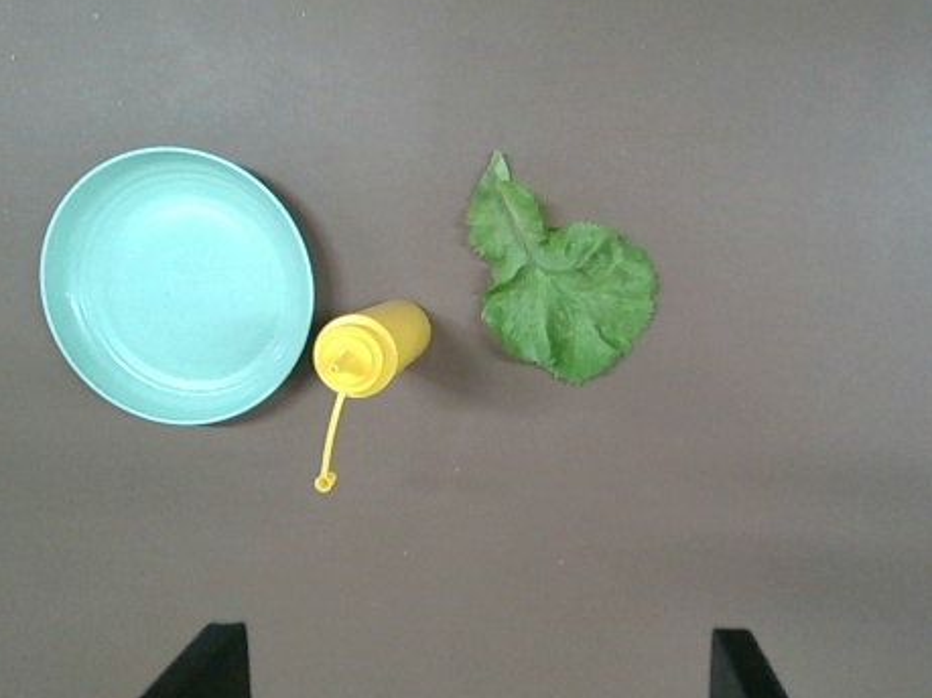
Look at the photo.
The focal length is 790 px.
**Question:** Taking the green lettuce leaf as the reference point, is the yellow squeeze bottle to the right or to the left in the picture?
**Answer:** left

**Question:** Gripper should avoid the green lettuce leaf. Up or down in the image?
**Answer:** down

